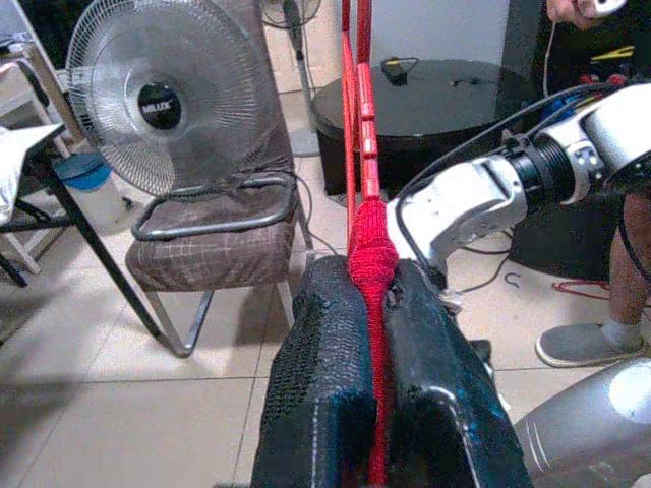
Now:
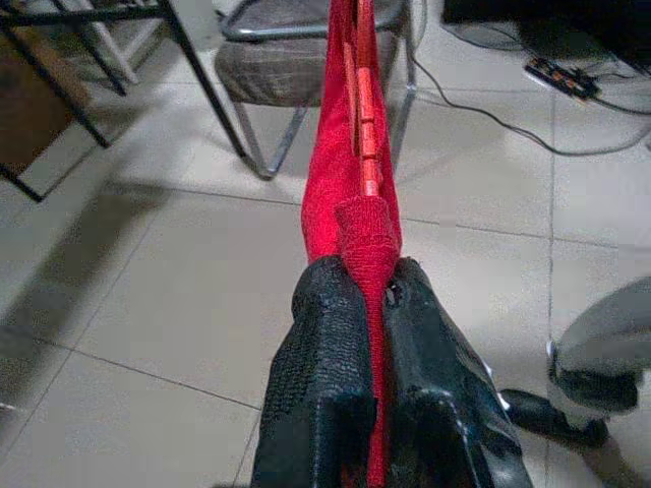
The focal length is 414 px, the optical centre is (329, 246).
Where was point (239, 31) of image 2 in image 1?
[149, 232]
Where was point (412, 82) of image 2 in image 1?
[310, 247]
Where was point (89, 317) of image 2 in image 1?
out of view
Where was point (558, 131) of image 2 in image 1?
hidden
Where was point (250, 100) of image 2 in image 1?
[163, 288]
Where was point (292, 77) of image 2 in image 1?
[202, 266]
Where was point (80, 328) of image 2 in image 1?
out of view
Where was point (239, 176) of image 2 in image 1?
[155, 357]
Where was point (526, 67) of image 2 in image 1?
hidden
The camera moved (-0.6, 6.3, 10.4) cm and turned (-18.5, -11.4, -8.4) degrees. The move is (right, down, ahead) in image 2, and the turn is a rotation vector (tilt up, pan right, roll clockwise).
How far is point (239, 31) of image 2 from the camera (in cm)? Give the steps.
In image 1: (149, 232)
Lens distortion: small
With the camera's turn undone = (149, 232) rotated by (18.5, 11.4, 8.4) degrees = (245, 76)
Disparity in y = 76 − 31 = 45 px
Pixels from centre = 76 − 246 = -170 px
Depth = (focal length × move down − pixels from centre × move ahead) ÷ disparity = (414 × 6.3 − (-170) × 10.4) ÷ 45 = (2608.2 − (-1768)) ÷ 45 = 4376.2 ÷ 45 = 97.2 cm
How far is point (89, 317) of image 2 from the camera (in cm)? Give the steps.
In image 1: out of view, so can't triangulate
Depth ≈ 109.8 cm
